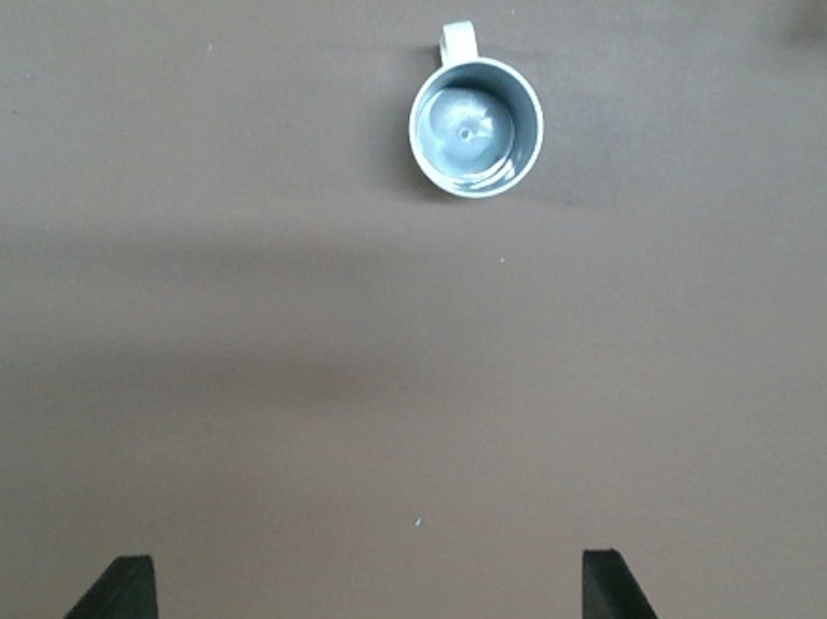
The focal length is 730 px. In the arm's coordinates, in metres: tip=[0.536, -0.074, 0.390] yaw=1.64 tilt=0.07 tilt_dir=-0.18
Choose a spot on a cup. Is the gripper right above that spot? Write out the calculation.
Cup: pixel (476, 128)
Going straight down, the gripper lands at: (408, 285)
Gap right in the image ~ 0.051 m
Gap up in the image ~ 0.118 m
Image right, in the arm's axes = (cos(yaw), sin(yaw)) = (cos(1.64), sin(1.64)) = (-0.069, 0.998)
Image up, in the arm's axes = (-sin(yaw), cos(yaw)) = (-0.998, -0.069)
Move = gap right * image right + gap up * image up = 0.051 * (-0.069, 0.998) + 0.118 * (-0.998, -0.069) = (-0.121, 0.043) m
New position = tip + move = (0.536, -0.074) + (-0.121, 0.043) = (0.415, -0.031) m
Length of the move = sqrt((-0.121)**2 + 0.043**2) = 0.128 m
Lined up (within 0.02 m)? 0.128 >= 0.02, so no
